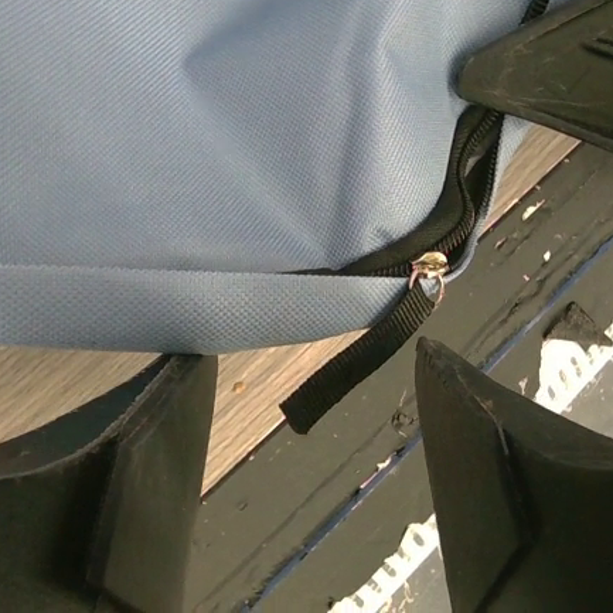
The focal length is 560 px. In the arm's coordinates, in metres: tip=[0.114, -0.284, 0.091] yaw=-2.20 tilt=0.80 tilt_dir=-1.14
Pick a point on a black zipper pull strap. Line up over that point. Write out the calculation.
Black zipper pull strap: at (354, 363)
Going straight down, the gripper lands at: (316, 344)
Error right in the picture ≈ 0.005 m
Error up in the picture ≈ -0.002 m
Picture right, in the arm's axes = (cos(yaw), sin(yaw)) = (cos(-2.20), sin(-2.20)) = (-0.589, -0.808)
Picture up, in the arm's axes = (-sin(yaw), cos(yaw)) = (0.808, -0.589)
Move = error right × picture right + error up × picture up = 0.005 × (-0.589, -0.808) + (-0.002) × (0.808, -0.589) = (-0.005, -0.003) m
Target = tip + move = (0.114, -0.284) + (-0.005, -0.003) = (0.109, -0.287) m
Length of the move = √((-0.005)² + (-0.003)²) = 0.006 m
Lined up before the move (within 0.02 m)? 0.006 < 0.02, so yes
